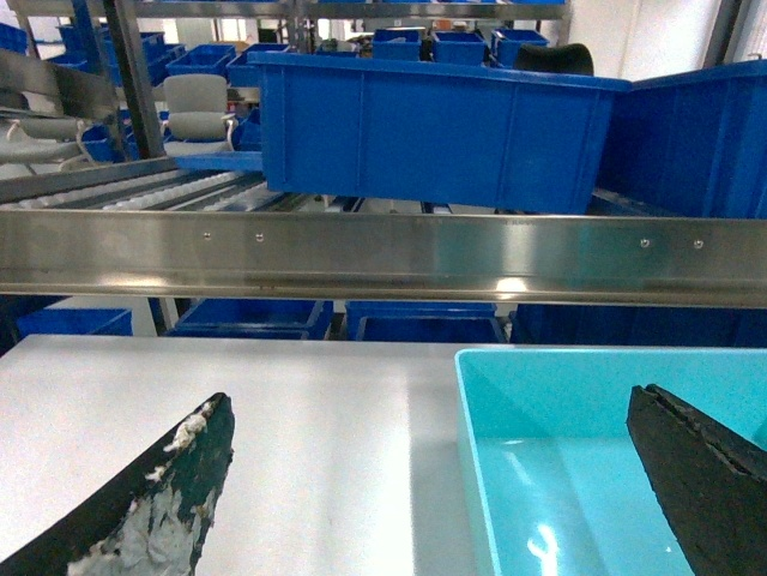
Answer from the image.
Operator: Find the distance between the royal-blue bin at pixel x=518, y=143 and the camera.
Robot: around 61.4 cm
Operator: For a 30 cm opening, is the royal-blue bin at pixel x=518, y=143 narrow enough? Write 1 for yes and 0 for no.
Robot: 1
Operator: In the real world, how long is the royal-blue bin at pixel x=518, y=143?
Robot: around 43.7 cm
